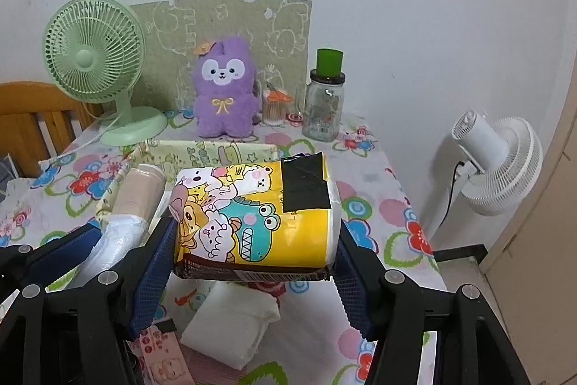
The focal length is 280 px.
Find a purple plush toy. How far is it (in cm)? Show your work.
Pixel: (224, 75)
Edges: (195, 88), (252, 86)
Apparent size = sqrt((252 - 195)^2 + (88 - 86)^2) = 57 px
Actual size: about 12.2 cm
Distance from the camera = focal length * actual size / apparent size = 280 * 12.2 / 57 = 59.9 cm
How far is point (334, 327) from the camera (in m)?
0.249
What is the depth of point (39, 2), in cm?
54.2
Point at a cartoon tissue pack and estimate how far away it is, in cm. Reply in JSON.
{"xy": [266, 221], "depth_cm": 9.7}
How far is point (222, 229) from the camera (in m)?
0.101
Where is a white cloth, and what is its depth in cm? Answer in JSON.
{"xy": [226, 330], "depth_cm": 23.1}
